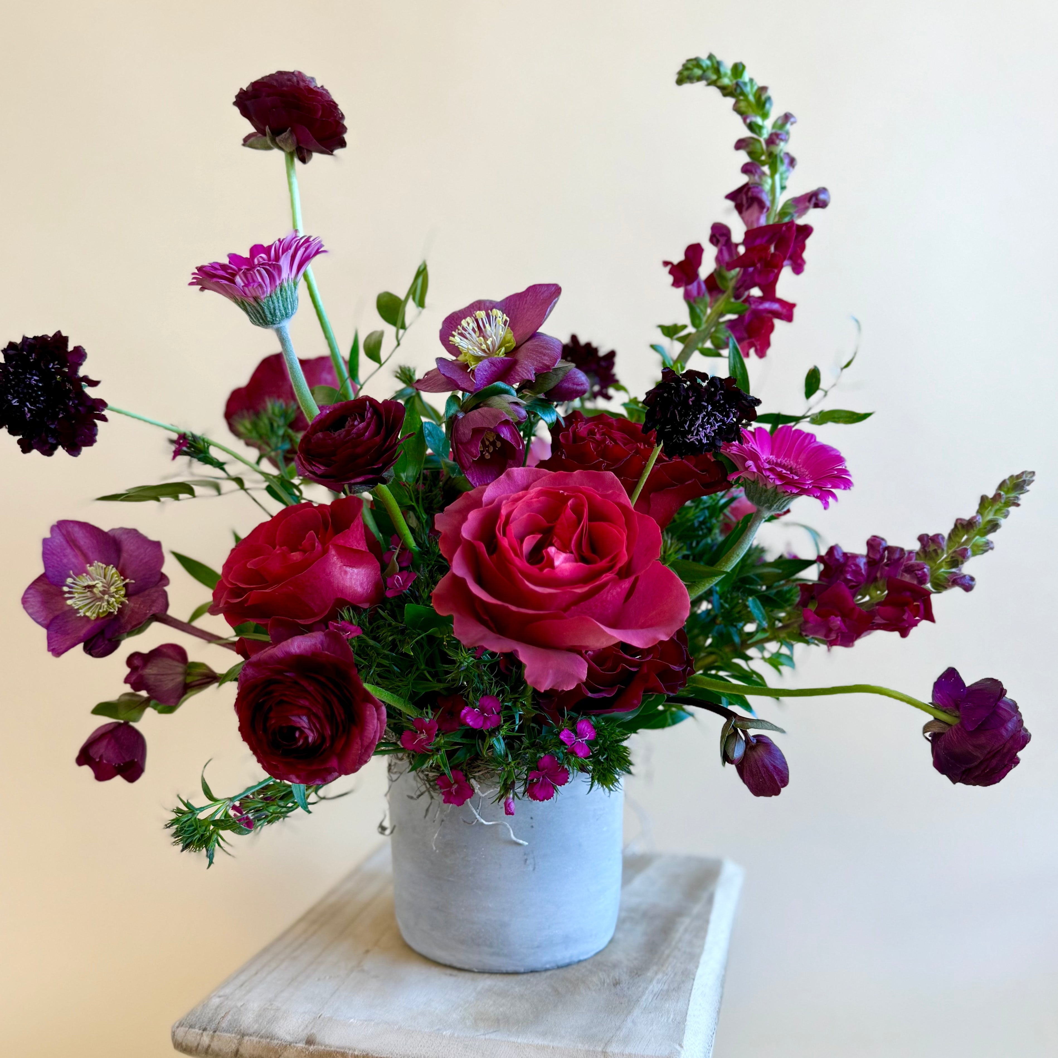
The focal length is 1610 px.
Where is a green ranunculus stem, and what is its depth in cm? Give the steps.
Position in the image: (820, 691)
Opposite edges: (695, 682), (958, 719)
Size in the image = sqrt((958 - 695)^2 + (719 - 682)^2) = 266 px
Physical size ≈ 13.7 cm
Distance from the camera = focal length * physical size / size in the image = 1610 * 13.7 / 266 = 82.9 cm
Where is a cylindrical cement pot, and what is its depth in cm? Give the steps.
Position in the image: (506, 875)
Opposite edges: (394, 869), (620, 883)
Size in the image = sqrt((620 - 394)^2 + (883 - 869)^2) = 226 px
Physical size ≈ 12.7 cm
Distance from the camera = focal length * physical size / size in the image = 1610 * 12.7 / 226 = 90.5 cm
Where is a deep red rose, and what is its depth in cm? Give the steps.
Position in the image: (556, 573)
Opposite edges: (441, 543), (689, 606)
Size in the image = sqrt((689 - 441)^2 + (606 - 543)^2) = 256 px
Physical size ≈ 11.7 cm
Distance from the camera = focal length * physical size / size in the image = 1610 * 11.7 / 256 = 73.6 cm
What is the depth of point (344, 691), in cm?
72.2
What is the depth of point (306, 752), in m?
0.721
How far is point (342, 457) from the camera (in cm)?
73.4
